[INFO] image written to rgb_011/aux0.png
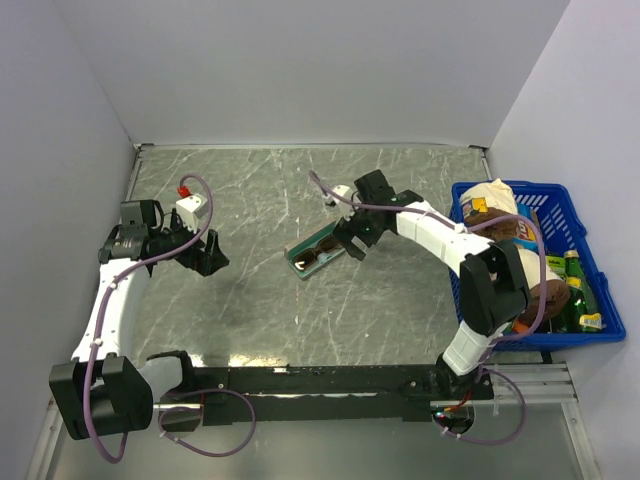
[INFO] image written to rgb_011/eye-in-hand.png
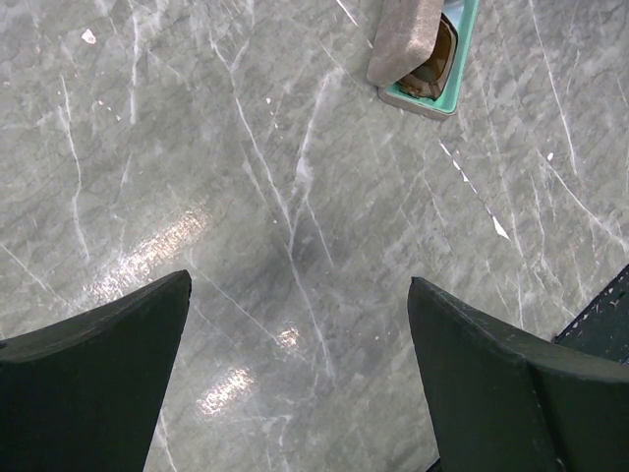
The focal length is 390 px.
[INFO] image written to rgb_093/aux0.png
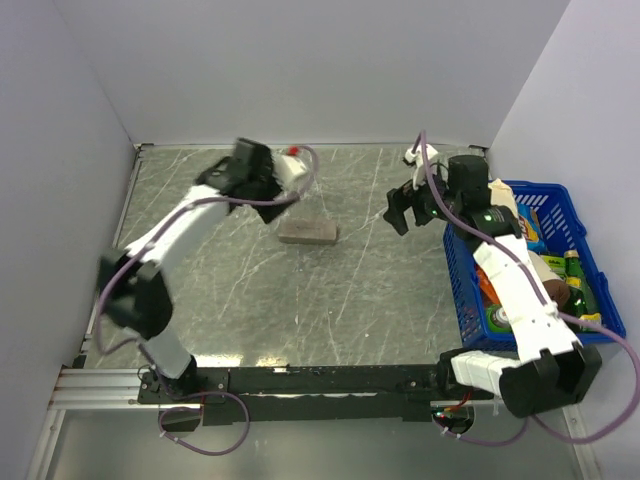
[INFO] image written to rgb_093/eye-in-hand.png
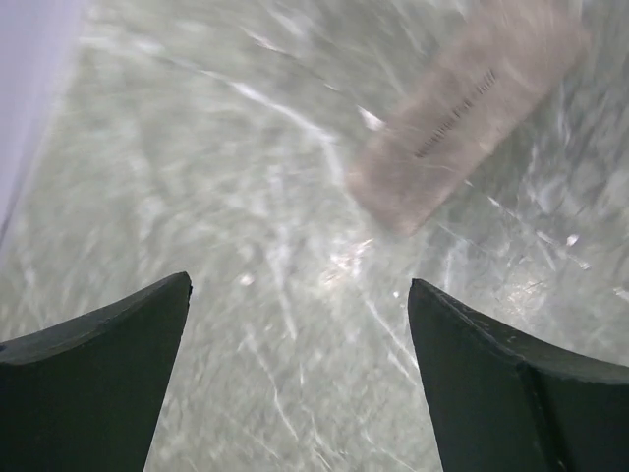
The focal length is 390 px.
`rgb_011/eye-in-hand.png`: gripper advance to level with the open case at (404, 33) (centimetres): 18.1
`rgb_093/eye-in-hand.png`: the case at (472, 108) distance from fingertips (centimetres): 16.7
